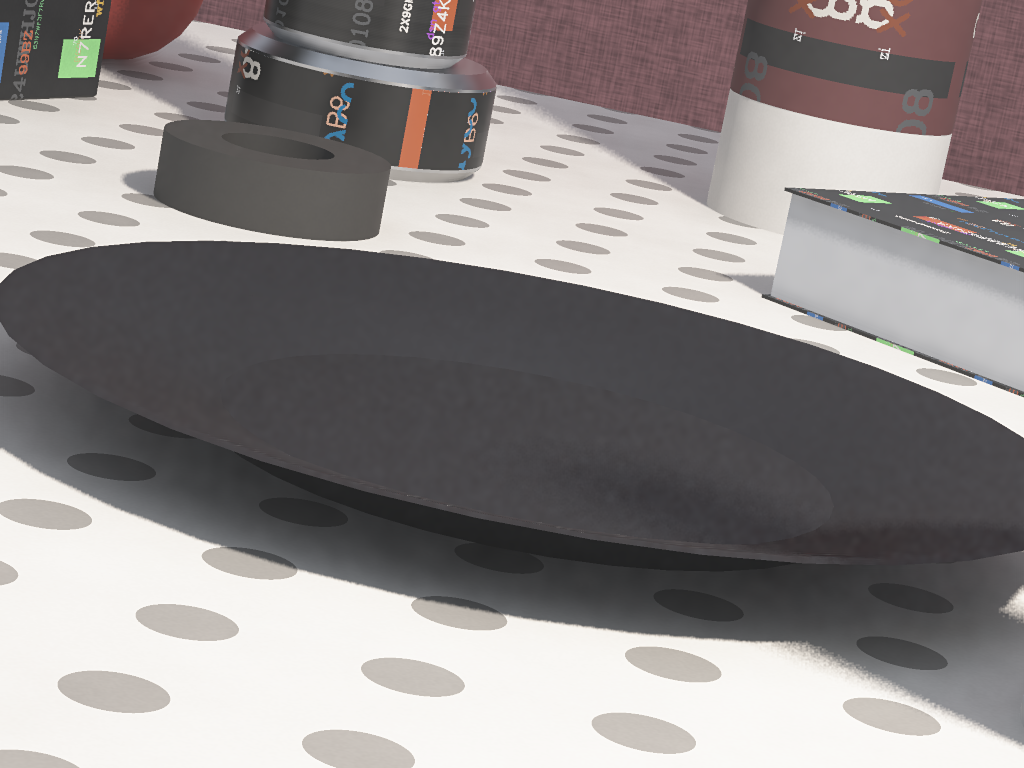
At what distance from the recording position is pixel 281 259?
2.175 ft

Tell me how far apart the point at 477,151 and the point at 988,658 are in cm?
43.1

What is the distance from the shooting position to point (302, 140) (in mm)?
817

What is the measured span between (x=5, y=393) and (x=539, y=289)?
0.164 meters

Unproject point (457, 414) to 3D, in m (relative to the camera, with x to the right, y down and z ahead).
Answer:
(-0.011, 0.006, 0.599)

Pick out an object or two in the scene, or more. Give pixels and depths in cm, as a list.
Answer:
- can (366, 105): 88.4 cm

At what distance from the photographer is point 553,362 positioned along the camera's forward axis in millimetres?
655

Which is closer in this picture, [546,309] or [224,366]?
[224,366]

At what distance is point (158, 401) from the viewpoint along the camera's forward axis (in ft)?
1.737

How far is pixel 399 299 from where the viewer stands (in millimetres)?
664

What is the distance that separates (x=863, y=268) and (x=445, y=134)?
0.164m

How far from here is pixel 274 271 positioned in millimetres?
656

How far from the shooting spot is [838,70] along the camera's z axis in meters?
0.923

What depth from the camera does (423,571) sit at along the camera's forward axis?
0.501 meters

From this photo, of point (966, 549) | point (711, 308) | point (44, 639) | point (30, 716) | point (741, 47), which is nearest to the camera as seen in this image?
point (30, 716)

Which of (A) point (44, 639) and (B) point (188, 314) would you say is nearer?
(A) point (44, 639)

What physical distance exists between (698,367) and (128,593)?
0.229 meters

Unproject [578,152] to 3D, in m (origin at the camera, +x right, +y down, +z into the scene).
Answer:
(0.024, -0.084, 1.031)
